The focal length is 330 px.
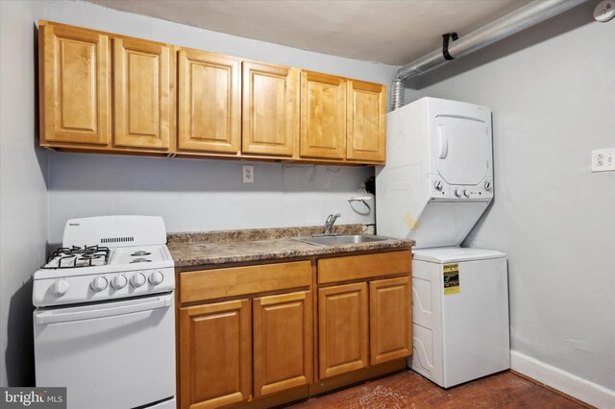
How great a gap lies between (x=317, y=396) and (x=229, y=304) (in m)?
0.89

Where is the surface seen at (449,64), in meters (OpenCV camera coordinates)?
(1.26, -1.24, 2.93)

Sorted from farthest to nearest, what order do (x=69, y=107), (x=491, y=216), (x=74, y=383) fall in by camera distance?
(x=491, y=216) > (x=69, y=107) > (x=74, y=383)

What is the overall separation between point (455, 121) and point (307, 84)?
1.11m

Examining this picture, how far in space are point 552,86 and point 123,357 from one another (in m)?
2.92

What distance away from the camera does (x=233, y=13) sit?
7.23ft

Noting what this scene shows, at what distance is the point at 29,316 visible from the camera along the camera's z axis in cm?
168

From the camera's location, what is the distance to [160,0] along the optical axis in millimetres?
2047

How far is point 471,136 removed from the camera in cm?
245

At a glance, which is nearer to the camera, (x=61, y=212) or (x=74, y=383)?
(x=74, y=383)

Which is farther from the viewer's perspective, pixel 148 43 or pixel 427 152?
pixel 427 152

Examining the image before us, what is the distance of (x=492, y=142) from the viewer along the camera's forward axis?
2.57 metres

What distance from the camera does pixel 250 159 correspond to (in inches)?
91.0

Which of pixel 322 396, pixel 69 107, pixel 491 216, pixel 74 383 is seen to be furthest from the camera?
pixel 491 216

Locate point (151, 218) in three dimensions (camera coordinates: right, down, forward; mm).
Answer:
(-991, 88, 2092)

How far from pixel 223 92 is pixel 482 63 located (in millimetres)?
2039

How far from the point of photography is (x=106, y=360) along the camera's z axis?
144 cm

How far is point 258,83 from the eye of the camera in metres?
2.20

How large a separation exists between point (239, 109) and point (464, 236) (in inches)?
81.0

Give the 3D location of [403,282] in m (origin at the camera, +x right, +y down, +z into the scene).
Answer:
(0.68, 0.56, 2.34)

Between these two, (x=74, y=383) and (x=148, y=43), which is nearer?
(x=74, y=383)

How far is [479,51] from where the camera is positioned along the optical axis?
264cm

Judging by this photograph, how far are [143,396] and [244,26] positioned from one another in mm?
2351
